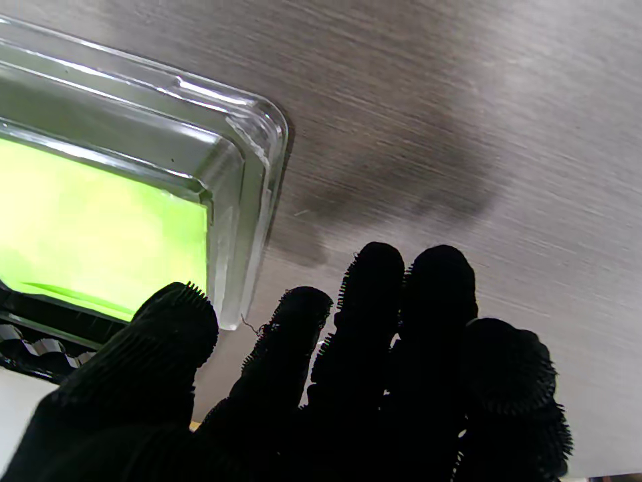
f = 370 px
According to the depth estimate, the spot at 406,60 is 97 mm from the camera.
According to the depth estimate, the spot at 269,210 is 148 mm from the camera.
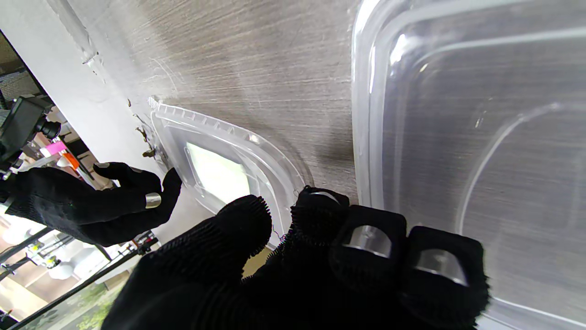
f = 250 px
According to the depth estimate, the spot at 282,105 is 123 mm from the camera.
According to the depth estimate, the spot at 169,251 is 67 mm from the camera.
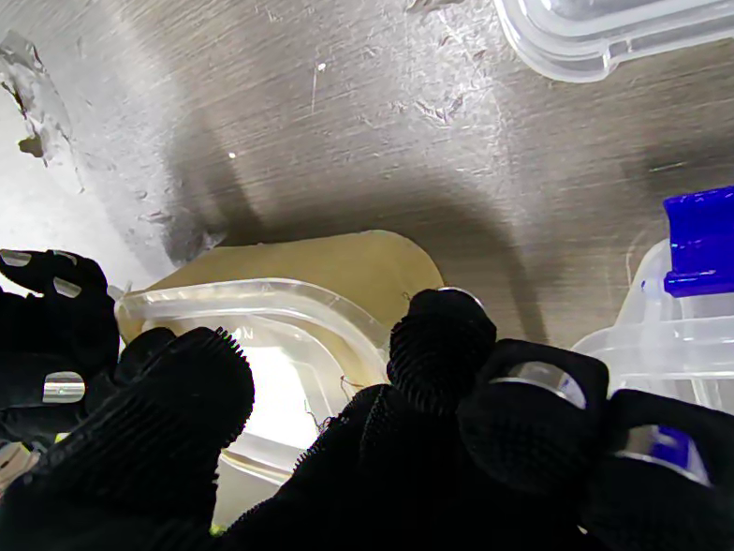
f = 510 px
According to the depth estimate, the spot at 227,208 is 248 mm from the camera.
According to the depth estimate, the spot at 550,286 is 181 mm from the camera.
